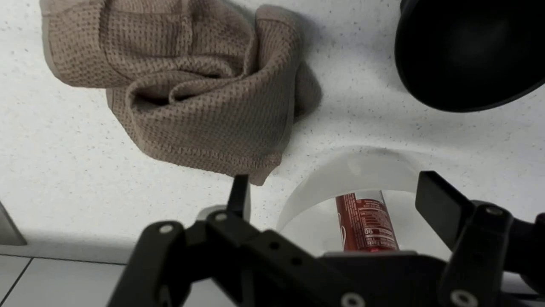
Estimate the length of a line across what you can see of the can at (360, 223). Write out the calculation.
Physical span: about 5.5 cm
Opposite edges: (340, 227), (390, 219)
Apparent span = sqrt((390 - 340)^2 + (227 - 219)^2) = 51 px
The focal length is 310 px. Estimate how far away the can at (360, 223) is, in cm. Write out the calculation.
Distance = focal length * physical span / apparent span = 310 * 5.5 / 51 = 33.4 cm
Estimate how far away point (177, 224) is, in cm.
10.9
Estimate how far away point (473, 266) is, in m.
0.078
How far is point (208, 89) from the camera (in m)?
0.226
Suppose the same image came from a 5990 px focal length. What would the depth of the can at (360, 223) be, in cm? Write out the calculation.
Distance = focal length * physical span / apparent span = 5990 * 5.5 / 51 = 646.0 cm
